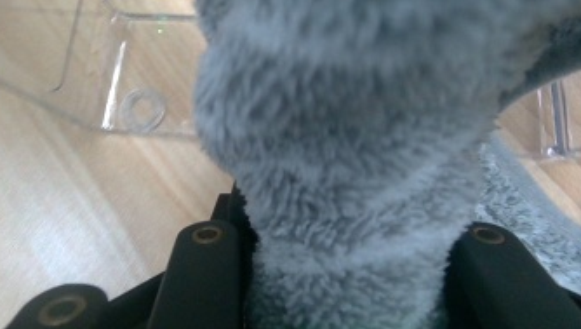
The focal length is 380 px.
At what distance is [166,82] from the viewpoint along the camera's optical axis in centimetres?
13.5

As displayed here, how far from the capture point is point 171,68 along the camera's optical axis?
0.447ft

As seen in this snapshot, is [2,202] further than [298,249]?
Yes

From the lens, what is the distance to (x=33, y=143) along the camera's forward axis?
0.133 metres

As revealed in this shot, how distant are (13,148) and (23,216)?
2.5 cm

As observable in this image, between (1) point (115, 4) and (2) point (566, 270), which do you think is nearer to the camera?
(2) point (566, 270)

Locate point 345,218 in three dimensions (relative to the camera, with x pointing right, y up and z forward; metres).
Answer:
(0.009, -0.009, 0.063)

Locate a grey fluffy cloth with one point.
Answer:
(340, 117)

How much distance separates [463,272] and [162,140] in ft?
0.338

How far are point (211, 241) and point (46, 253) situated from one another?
0.282 ft

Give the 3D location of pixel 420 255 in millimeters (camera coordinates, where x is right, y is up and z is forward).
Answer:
(22, -16, 66)

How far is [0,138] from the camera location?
5.25 inches

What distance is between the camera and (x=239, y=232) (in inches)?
3.02

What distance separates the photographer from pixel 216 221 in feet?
0.260

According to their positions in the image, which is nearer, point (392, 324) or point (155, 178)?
point (392, 324)

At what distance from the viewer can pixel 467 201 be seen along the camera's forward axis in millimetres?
68

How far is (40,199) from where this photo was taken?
5.08 inches

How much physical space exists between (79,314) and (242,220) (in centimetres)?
3.3
